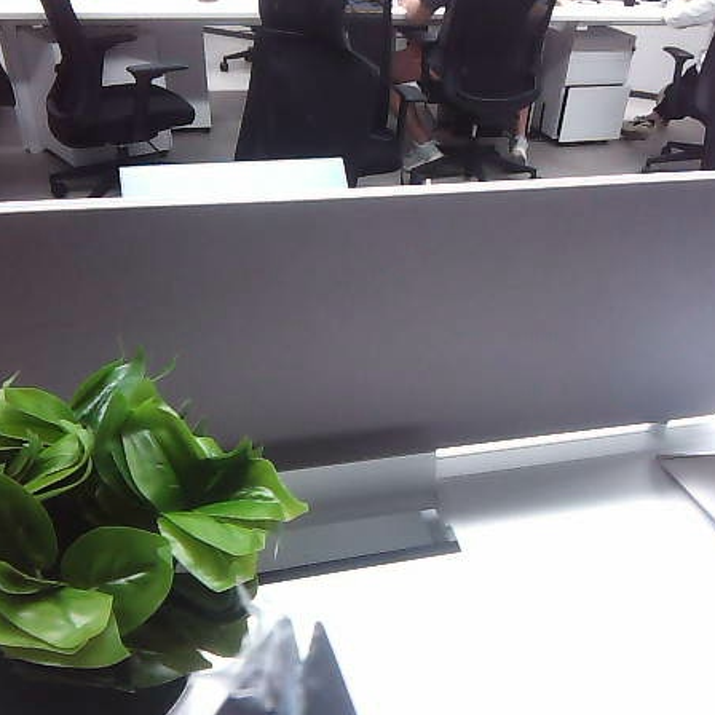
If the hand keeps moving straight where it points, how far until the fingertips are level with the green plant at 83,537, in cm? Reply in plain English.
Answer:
Along the gripper's pointing direction, the green plant at 83,537 lies ahead of the fingertips by 21.3 cm.
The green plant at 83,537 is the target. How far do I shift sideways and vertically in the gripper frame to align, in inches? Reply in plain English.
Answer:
Aligning the claw with the green plant at 83,537 in the gripper's frame takes 5.4 in to the left and 7.0 in down.
